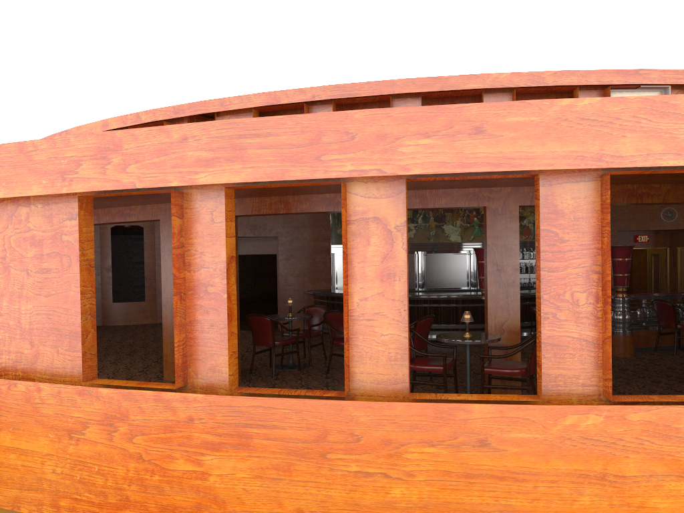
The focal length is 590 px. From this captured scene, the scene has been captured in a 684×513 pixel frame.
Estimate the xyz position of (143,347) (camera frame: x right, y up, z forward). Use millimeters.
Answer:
(-3476, -1444, 10395)

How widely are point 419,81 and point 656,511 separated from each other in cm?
466

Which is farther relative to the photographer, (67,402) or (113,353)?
(113,353)

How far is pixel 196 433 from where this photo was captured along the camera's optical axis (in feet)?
13.7

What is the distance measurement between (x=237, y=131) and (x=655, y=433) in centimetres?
331

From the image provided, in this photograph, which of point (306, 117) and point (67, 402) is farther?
point (67, 402)

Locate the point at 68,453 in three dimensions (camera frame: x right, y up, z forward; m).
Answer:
(-2.10, -1.45, 4.55)

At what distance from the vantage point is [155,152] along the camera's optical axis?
4.22 metres

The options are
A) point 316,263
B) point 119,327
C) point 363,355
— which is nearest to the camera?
point 363,355

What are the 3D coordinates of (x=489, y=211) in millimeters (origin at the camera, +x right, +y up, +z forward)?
(1575, 570, 6333)

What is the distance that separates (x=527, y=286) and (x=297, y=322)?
6.24 m

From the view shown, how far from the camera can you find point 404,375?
13.3 ft

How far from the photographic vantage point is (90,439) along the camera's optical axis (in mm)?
4462

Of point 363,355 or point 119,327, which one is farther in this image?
point 119,327

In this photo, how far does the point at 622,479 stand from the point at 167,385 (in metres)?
3.14

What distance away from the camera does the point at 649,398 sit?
377cm

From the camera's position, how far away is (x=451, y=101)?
23.0ft

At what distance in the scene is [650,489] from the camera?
365 cm

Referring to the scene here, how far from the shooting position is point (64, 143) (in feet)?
14.7

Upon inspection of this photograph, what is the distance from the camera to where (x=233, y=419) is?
409 centimetres

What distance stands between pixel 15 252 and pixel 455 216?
12335 millimetres

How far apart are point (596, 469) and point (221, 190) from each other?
3117 mm

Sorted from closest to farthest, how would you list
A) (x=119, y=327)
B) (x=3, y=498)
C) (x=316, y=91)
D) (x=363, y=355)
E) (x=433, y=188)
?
(x=363, y=355) < (x=3, y=498) < (x=433, y=188) < (x=316, y=91) < (x=119, y=327)
